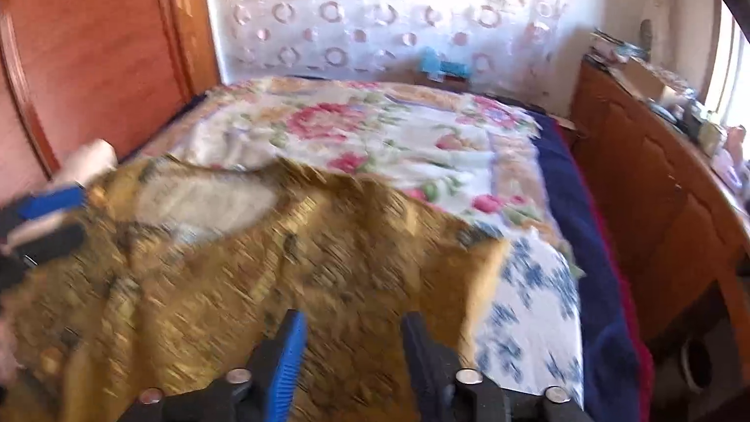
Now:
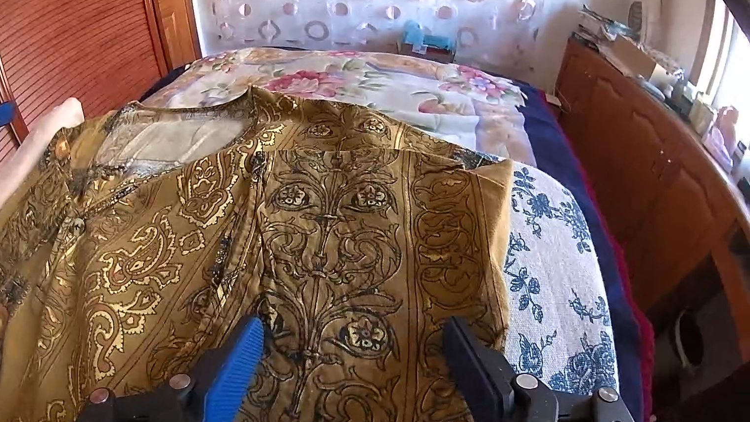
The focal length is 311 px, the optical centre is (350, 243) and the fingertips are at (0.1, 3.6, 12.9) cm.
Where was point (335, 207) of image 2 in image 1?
[357, 289]
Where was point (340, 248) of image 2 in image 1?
[360, 323]
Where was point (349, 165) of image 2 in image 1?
[370, 249]
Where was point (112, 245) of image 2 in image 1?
[169, 310]
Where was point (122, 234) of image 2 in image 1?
[177, 300]
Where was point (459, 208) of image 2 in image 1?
[459, 288]
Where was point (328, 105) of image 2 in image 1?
[352, 181]
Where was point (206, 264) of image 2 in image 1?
[255, 334]
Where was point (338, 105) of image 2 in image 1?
[362, 183]
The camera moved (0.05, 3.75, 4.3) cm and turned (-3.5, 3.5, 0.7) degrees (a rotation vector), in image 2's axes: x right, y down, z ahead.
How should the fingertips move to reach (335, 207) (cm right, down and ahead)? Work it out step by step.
In image 1: (357, 289)
Lens distortion: small
With the camera's turn undone = (357, 289) rotated by (3.5, -3.5, -0.7) degrees = (338, 270)
Disparity in y = 270 - 207 = 63 px
Pixels from centre = 270 - 243 = 27 px
Depth = (focal length * move down - pixels from centre * move ahead) / disparity = (311 * 3.75 - 27 * 4.3) / 63 = (1166.25 - 116.1) / 63 = 1050.15 / 63 = 16.7 cm
Right of the camera = (x - centre x) * depth / focal length = (335 - 350) * 16.7 / 311 = -0.8 cm
Down from the camera = (y - centre y) * depth / focal length = (207 - 243) * 16.7 / 311 = -1.9 cm
From the fingertips = (right, down, depth) - fingertips = (-0.8, -1.9, 16.7) - (0.1, 3.6, 12.9) = (-0.9, -5.5, 3.8) cm
Would the fingertips close on that exact spot? no
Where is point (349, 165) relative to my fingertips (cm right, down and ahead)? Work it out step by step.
In image 1: (370, 249)
Lens distortion: small
With the camera's turn undone = (370, 249) rotated by (3.5, -3.5, -0.7) degrees = (351, 230)
Disparity in y = 230 - 165 = 65 px
Pixels from centre = 230 - 243 = -13 px
Depth = (focal length * move down - pixels from centre * move ahead) / disparity = (311 * 3.75 - (-13) * 4.3) / 65 = (1166.25 - (-55.9)) / 65 = 1222.15 / 65 = 18.8 cm
Right of the camera = (x - centre x) * depth / focal length = (349 - 350) * 18.8 / 311 = -0.1 cm
Down from the camera = (y - centre y) * depth / focal length = (165 - 243) * 18.8 / 311 = -4.7 cm
From the fingertips = (right, down, depth) - fingertips = (-0.1, -4.7, 18.8) - (0.1, 3.6, 12.9) = (-0.2, -8.3, 5.9) cm
Would the fingertips close on that exact spot? no
